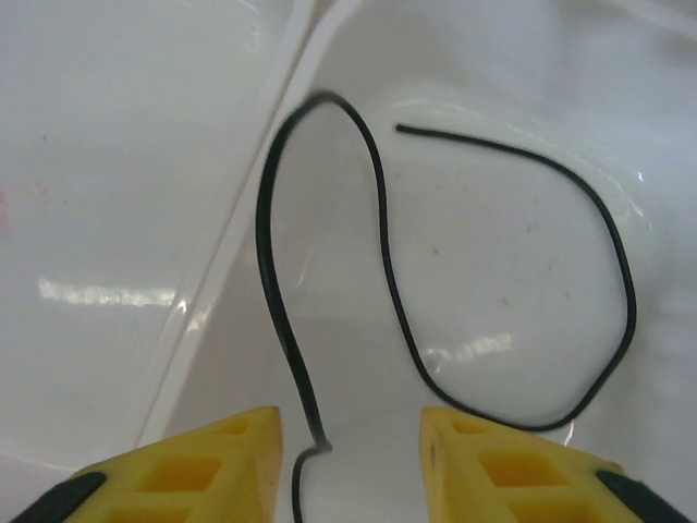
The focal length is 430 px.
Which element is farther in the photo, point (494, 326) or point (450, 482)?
point (494, 326)

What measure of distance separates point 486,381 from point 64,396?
174mm

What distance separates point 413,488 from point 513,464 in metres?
0.120

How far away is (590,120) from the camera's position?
0.535 ft

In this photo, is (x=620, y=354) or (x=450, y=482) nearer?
(x=450, y=482)

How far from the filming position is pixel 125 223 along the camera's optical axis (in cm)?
17.5

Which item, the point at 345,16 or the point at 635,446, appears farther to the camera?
the point at 635,446

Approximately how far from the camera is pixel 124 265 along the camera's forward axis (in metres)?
0.174

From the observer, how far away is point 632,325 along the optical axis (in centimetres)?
17.4

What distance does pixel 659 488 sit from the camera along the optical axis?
141 millimetres

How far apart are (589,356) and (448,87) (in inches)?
4.93

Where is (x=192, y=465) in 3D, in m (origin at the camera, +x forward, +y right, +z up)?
(0.071, -0.026, -0.033)

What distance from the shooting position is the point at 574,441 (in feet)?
0.575

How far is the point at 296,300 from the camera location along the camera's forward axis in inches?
6.86

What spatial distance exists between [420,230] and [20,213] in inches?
6.49

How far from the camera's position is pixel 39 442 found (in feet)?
0.568

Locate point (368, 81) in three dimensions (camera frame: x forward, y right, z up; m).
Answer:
(0.151, 0.007, 0.065)
